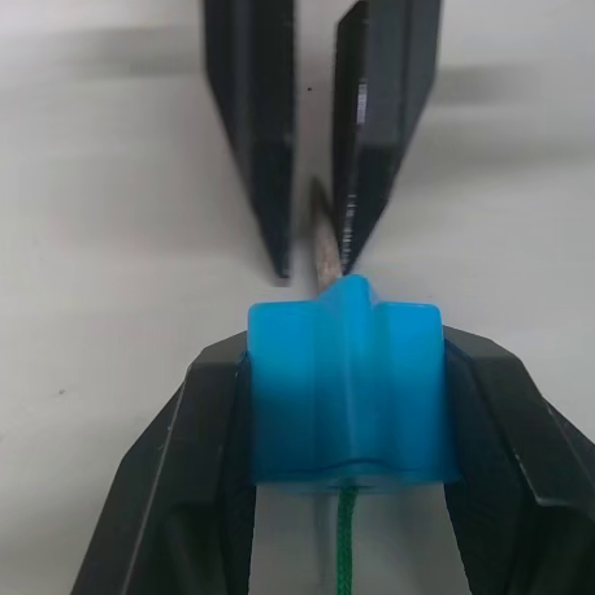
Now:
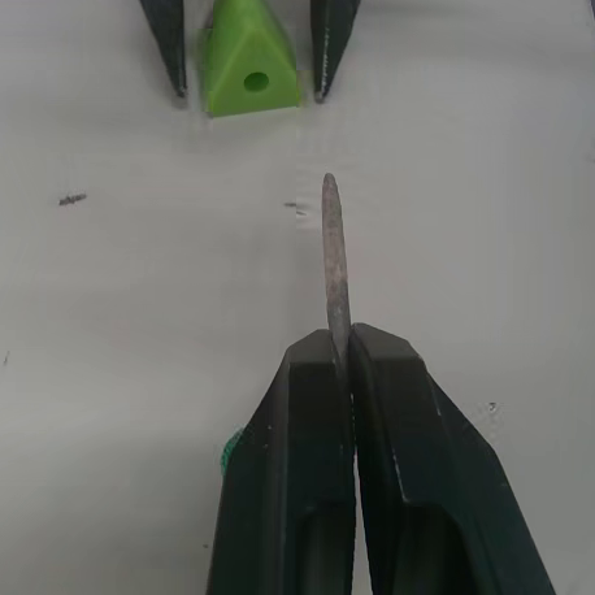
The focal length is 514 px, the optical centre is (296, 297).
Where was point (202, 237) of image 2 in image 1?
hidden
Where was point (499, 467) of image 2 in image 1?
on the gripper
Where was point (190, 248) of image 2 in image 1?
hidden
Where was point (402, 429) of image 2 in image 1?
on the gripper
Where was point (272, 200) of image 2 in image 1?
hidden
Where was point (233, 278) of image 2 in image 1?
hidden
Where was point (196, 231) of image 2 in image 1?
hidden
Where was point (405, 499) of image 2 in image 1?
on the gripper
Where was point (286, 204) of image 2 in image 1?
hidden
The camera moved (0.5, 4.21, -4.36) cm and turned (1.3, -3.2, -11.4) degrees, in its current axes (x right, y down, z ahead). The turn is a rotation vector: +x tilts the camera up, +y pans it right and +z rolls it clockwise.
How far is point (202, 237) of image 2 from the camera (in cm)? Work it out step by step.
Match in image 1: hidden, so can't triangulate
Depth ≈ 13.6 cm
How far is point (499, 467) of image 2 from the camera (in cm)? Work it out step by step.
Match in image 1: it moves with the camera, so can't triangulate
Depth ≈ 6.5 cm
